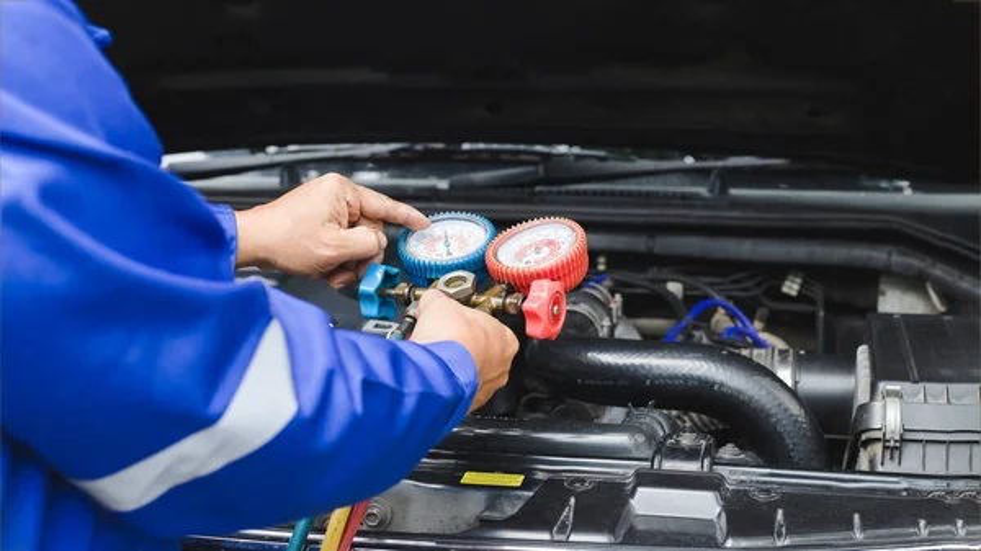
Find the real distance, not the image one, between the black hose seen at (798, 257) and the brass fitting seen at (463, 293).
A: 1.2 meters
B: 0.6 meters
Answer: B
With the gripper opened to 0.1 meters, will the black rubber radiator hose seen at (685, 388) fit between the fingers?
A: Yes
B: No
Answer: A
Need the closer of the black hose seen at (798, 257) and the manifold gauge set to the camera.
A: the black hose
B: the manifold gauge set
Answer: B
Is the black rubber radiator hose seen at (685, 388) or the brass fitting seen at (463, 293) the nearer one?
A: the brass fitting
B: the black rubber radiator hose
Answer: A
